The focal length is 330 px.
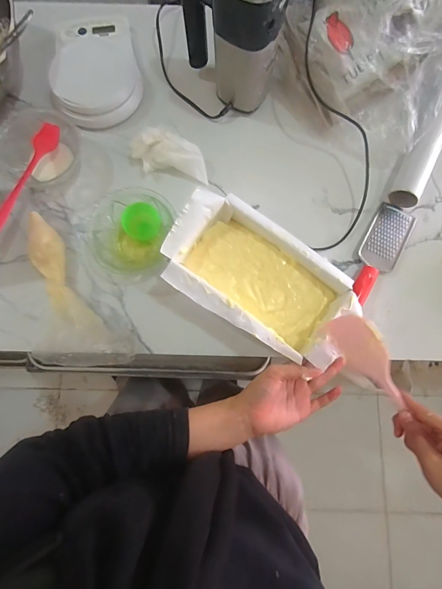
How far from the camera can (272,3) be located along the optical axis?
362 millimetres

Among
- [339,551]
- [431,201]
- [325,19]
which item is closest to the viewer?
[325,19]

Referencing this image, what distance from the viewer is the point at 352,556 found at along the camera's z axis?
3.775ft

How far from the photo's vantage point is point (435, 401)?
1.243 metres

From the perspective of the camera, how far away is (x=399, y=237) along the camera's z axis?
1.587 feet

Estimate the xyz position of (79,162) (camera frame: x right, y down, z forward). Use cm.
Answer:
(-21.8, -20.4, 50.2)

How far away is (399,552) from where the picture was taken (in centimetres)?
105.7

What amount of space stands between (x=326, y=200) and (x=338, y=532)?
1.260 m

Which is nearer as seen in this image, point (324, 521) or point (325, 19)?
point (325, 19)

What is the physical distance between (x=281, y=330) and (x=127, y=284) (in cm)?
23.0

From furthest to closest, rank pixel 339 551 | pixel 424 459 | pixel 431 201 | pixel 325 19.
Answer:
pixel 339 551 → pixel 431 201 → pixel 325 19 → pixel 424 459

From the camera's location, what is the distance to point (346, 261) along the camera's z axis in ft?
1.585

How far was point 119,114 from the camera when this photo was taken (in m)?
0.511

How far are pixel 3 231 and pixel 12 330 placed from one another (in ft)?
0.488

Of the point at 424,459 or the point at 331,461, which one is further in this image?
the point at 331,461

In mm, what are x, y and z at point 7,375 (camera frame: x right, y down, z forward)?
(-824, 314, 1262)

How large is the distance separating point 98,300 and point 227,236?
207 mm

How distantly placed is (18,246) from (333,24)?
55.0 centimetres

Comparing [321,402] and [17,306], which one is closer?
[321,402]

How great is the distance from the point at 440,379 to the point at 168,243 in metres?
1.205

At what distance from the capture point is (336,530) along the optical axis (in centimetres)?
120.1

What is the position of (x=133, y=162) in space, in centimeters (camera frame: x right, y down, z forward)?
(-13.6, -20.5, 50.6)

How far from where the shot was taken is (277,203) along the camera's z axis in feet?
1.651
